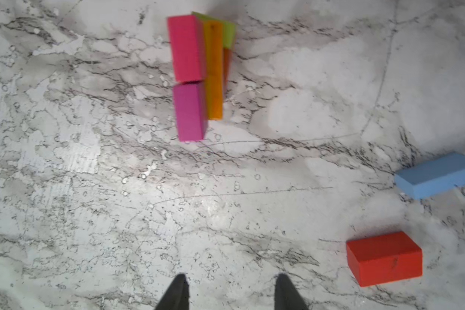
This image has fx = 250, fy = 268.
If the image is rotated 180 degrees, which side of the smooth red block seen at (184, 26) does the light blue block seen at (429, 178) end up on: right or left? left
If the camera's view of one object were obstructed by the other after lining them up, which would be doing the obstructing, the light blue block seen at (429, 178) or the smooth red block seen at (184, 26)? the smooth red block
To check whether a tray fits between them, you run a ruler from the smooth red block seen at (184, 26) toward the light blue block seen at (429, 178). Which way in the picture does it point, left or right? right
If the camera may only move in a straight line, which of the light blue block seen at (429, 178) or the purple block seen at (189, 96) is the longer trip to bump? the light blue block
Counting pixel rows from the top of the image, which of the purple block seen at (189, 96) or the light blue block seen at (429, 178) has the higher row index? the light blue block
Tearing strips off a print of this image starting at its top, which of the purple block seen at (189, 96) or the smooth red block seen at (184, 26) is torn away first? the smooth red block
